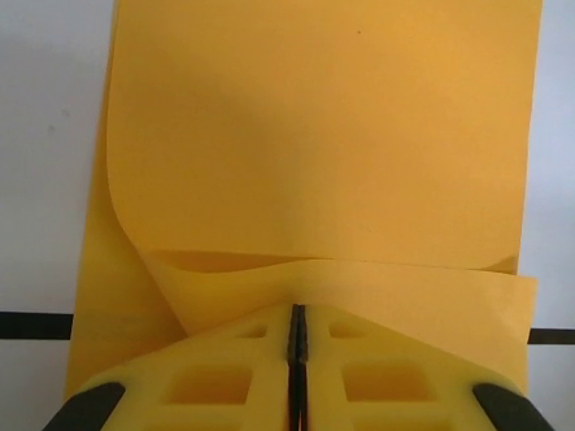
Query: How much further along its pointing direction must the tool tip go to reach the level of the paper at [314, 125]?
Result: 0.020 metres
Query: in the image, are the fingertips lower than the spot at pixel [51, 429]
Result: no
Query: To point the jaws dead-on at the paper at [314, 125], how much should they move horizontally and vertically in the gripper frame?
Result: 0.003 metres to the right / 0.032 metres up
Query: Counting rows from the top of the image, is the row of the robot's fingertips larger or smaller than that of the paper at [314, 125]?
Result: larger
